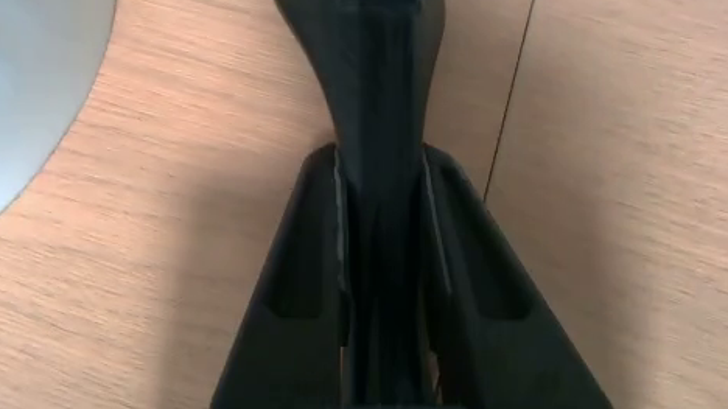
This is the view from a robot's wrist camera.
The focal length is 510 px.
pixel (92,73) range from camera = 12.6 cm
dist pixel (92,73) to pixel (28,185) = 3.2 cm
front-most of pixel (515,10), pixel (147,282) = pixel (147,282)
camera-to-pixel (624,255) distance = 12.4 cm
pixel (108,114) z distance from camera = 12.5 cm
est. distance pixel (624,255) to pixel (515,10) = 7.1 cm
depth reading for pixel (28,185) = 12.0 cm
